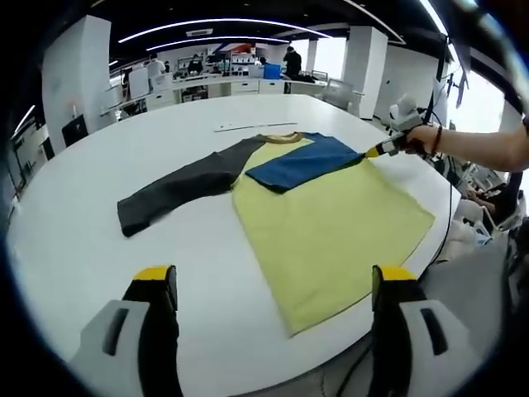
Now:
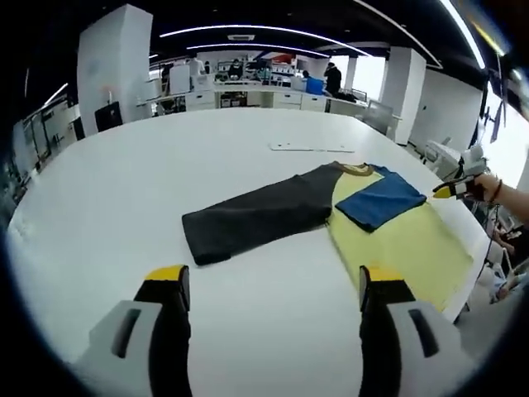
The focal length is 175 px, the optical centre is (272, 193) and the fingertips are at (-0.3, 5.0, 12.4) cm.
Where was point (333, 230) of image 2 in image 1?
[236, 195]
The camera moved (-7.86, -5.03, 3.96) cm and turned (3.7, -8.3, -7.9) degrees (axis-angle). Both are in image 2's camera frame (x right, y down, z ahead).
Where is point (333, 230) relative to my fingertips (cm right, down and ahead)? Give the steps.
Same point in image 1: (236, 195)
Lens distortion: too large to triangulate
Depth: about 26.9 cm
Right of the camera: about 10.0 cm
Down from the camera: about 5.9 cm
Offset = (right, down, depth) - fingertips = (10.0, 5.9, 26.9) - (-0.3, 5.0, 12.4) = (10.3, 0.9, 14.5) cm
Would the fingertips close on that exact spot? no
